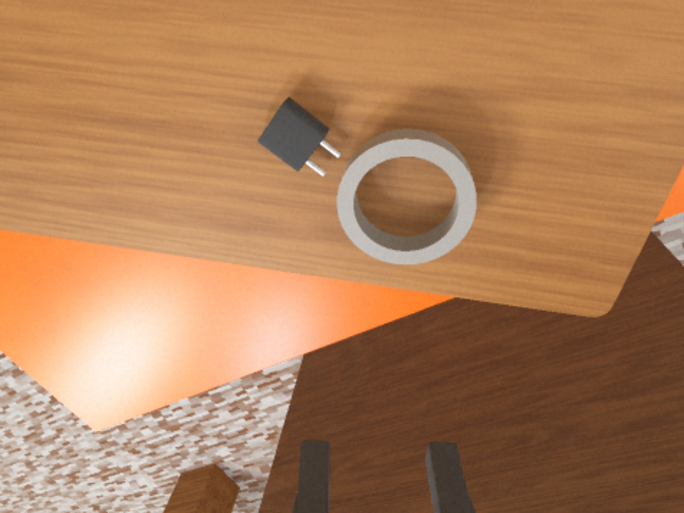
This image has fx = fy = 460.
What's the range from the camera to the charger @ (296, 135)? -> 32.2 cm
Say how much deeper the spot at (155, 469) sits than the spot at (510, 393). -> 142.3 cm
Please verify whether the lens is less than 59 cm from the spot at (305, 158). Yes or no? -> Yes
